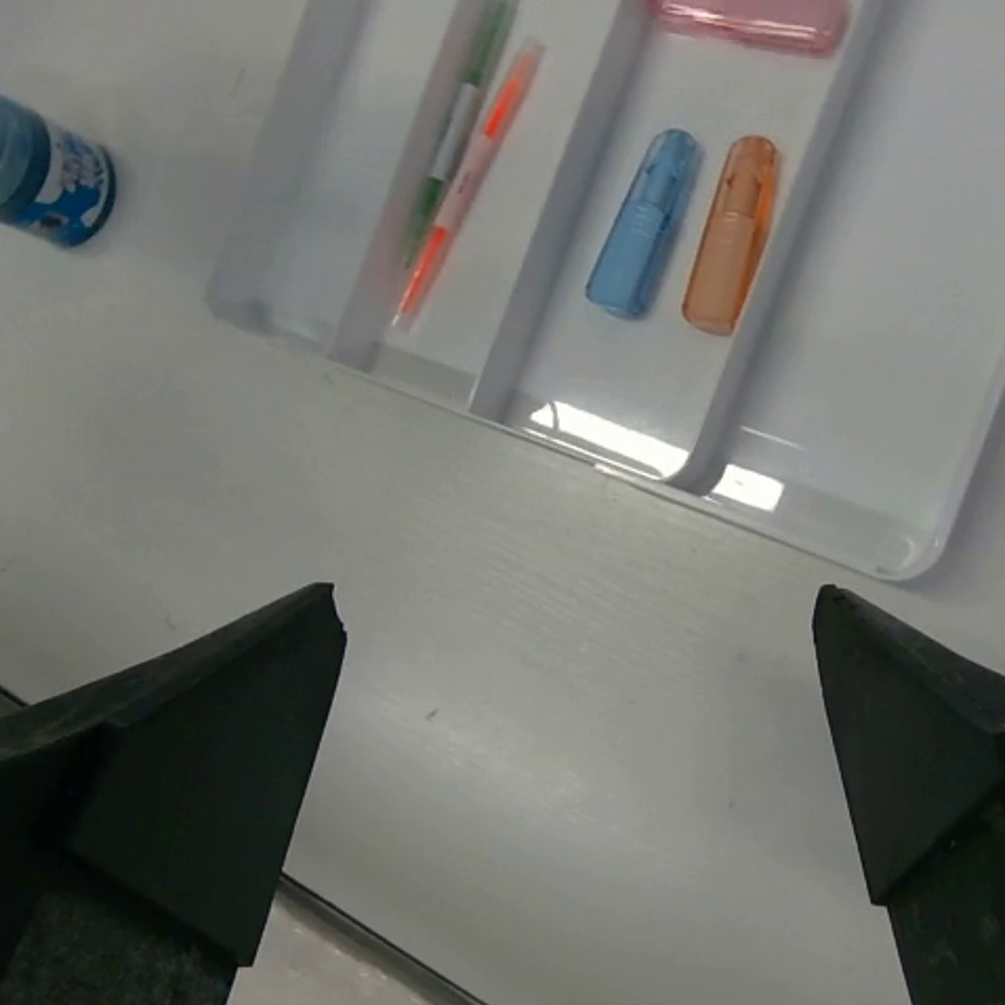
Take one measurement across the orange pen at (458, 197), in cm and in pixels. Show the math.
Real size ≈ 14.9 cm
Edges: (399, 319), (535, 42)
Size in pixels = √((535 - 399)² + (319 - 42)²) = 309 px
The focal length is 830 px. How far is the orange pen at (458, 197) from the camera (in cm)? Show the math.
Distance from the camera = focal length × real size / size in pixels = 830 × 14.9 / 309 = 40.0 cm
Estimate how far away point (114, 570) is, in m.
0.456
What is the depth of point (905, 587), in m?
0.334
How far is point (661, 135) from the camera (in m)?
0.365
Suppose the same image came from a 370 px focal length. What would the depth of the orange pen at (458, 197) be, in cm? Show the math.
Distance from the camera = focal length × real size / size in pixels = 370 × 14.9 / 309 = 17.8 cm
